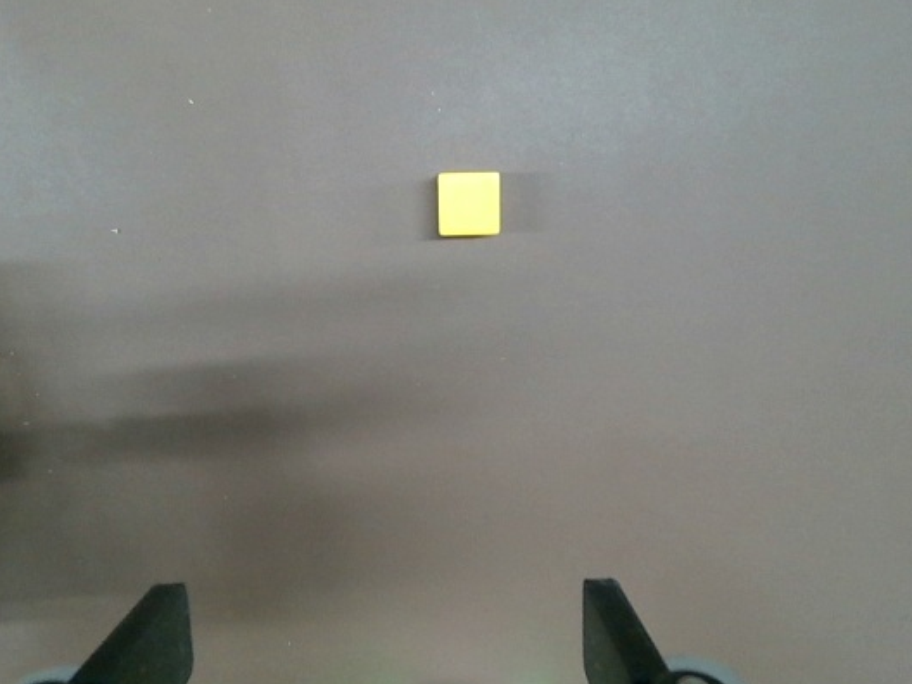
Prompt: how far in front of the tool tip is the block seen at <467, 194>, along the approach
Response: That'd be 15.6 in.

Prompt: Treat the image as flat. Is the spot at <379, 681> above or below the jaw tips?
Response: The spot at <379, 681> appears below the jaw tips in the image.

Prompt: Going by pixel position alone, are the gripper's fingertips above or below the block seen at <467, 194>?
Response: In the image, the gripper's fingertips are below the block seen at <467, 194>.

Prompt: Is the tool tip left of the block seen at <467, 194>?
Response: yes

